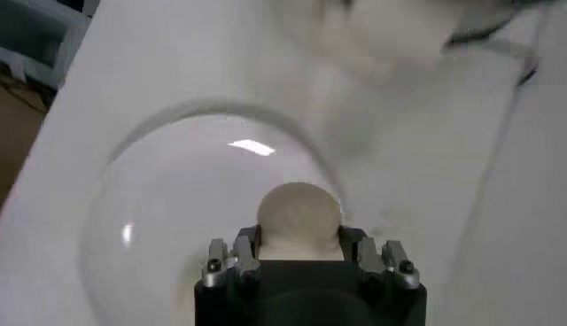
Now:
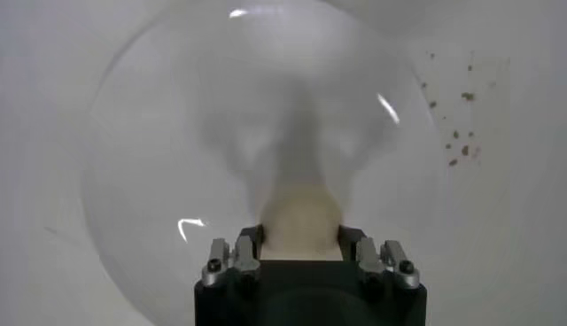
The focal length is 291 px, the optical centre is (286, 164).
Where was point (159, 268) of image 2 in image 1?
[118, 280]
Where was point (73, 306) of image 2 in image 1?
[39, 288]
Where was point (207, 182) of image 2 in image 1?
[178, 230]
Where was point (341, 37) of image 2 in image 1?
[305, 167]
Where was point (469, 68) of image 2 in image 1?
[382, 212]
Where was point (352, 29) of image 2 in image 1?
[313, 165]
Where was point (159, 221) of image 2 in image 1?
[133, 246]
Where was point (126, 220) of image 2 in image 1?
[110, 238]
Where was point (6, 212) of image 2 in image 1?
[22, 202]
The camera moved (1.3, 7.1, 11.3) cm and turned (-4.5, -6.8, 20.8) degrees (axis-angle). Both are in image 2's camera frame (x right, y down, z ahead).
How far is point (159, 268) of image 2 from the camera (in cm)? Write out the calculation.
In image 1: (118, 280)
Lens distortion: small
Corrected for the turn = (118, 280) rotated by (4.5, 6.8, -20.8) degrees = (208, 291)
Shift in x = 208 - 159 = 49 px
Pixels from centre = 208 - 286 = -78 px
Depth = (focal length · move right - pixels from centre · move ahead) / shift = (291 · 1.3 - (-78) · 11.3) / 49 = (378.3 - (-881.4)) / 49 = 1259.7 / 49 = 25.7 cm
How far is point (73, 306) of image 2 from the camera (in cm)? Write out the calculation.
In image 1: (39, 288)
Lens distortion: small
Corrected for the turn = (39, 288) rotated by (4.5, 6.8, -20.8) degrees = (148, 318)
Shift in x = 148 - 73 = 75 px
Pixels from centre = 148 - 286 = -138 px
Depth = (focal length · move right - pixels from centre · move ahead) / shift = (291 · 1.3 - (-138) · 11.3) / 75 = (378.3 - (-1559.4)) / 75 = 1937.7 / 75 = 25.8 cm
